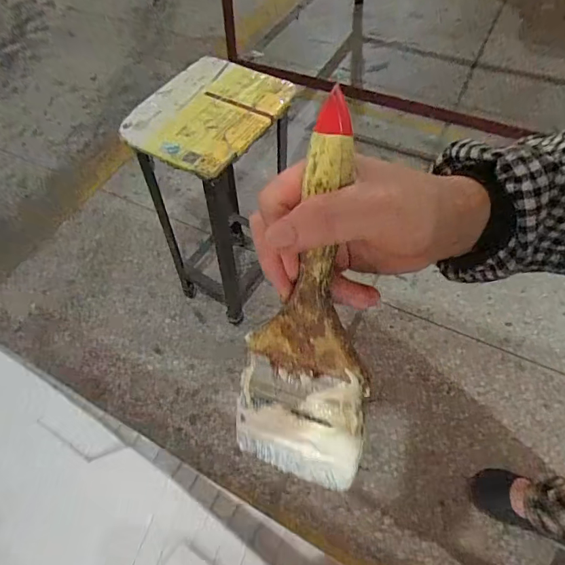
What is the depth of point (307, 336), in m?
0.20
